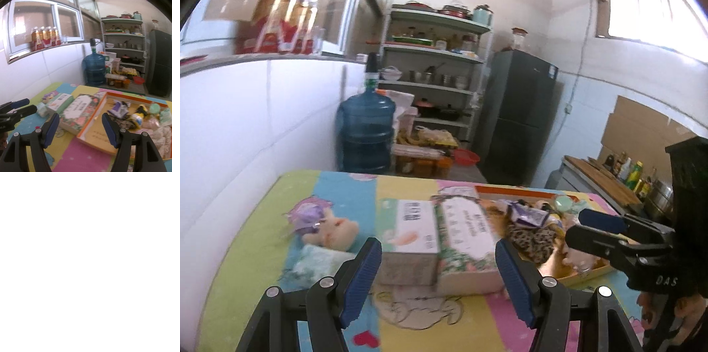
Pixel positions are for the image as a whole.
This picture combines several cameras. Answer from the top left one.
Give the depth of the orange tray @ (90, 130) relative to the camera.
21.9 cm
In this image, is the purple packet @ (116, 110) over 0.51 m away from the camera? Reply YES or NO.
NO
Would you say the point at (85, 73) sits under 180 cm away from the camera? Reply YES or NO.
YES
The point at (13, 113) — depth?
9.5 cm
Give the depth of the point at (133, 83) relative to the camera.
99.1 cm
